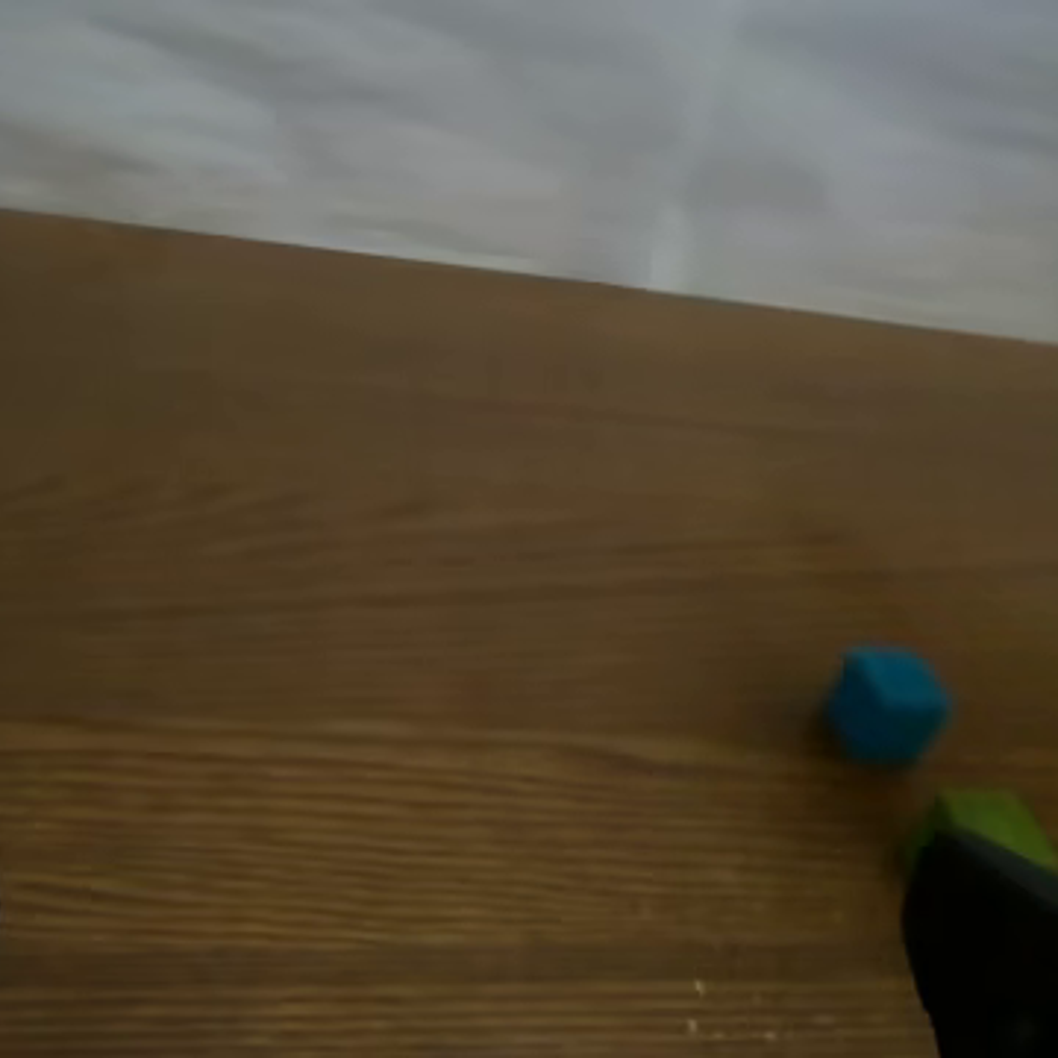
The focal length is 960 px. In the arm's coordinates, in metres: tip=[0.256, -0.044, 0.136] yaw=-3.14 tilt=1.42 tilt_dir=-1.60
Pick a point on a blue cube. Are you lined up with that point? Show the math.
Blue cube: pixel (886, 706)
Spot straight below the gripper: below the picture
Offset right in the picture ≈ 0.160 m
Offset up in the picture ≈ 0.172 m
Picture right, in the arm's axes = (cos(yaw), sin(yaw)) = (cos(-3.14), sin(-3.14)) = (-1.000, -0.002)
Picture up, in the arm's axes = (-sin(yaw), cos(yaw)) = (0.002, -1.000)
Move = offset right × picture right + offset up × picture up = 0.160 × (-1.000, -0.002) + 0.172 × (0.002, -1.000) = (-0.160, -0.172) m
Target = tip + move = (0.256, -0.044) + (-0.160, -0.172) = (0.096, -0.216) m
Distance to move = √((-0.160)² + (-0.172)²) = 0.235 m
Lined up (within 0.02 m)? 0.235 ≥ 0.02, so no
